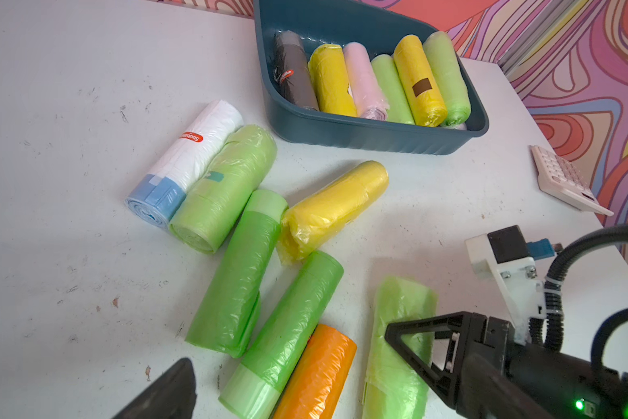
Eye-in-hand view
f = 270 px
Is the pink roll at x=371, y=101 leftward or rightward of the gripper? Return JSON.
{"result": "right"}
Which is closest to the pincers, the pale green roll at x=204, y=219 or the labelled yellow roll at x=328, y=71? Return JSON.
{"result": "pale green roll"}
How far is it, along the gripper's heading, from the fingertips to the pink roll at x=371, y=101? (in cm) Return JSON.
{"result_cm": 34.7}
